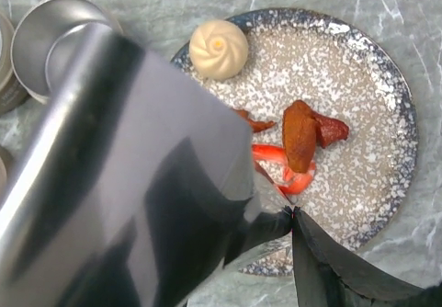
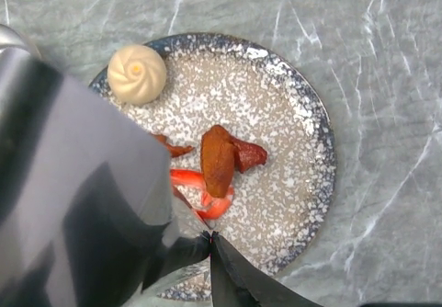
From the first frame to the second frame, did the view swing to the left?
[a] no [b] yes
[a] no
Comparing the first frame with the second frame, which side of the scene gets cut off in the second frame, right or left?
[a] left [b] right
[a] left
